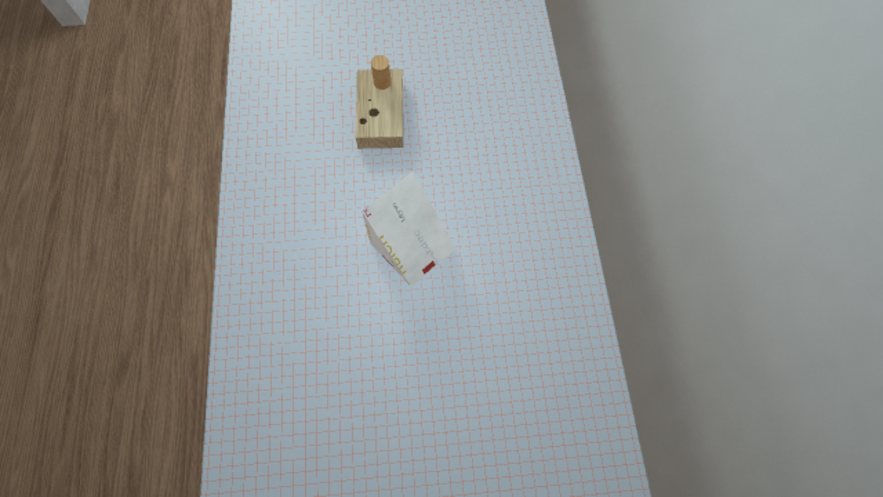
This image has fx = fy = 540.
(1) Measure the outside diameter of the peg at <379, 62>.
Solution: Roughly 3.0 centimetres.
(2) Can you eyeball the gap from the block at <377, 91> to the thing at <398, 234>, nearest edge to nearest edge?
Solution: Roughly 11.2 centimetres.
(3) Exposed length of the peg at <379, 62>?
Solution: Roughly 4.9 centimetres.
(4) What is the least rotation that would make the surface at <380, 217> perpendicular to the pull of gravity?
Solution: Roughly 50°.
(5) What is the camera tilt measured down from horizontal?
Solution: Roughly 68°.
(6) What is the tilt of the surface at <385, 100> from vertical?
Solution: Roughly 90°.
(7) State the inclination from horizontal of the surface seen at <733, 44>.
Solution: Roughly 90°.
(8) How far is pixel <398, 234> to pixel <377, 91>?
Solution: Roughly 27.7 centimetres.
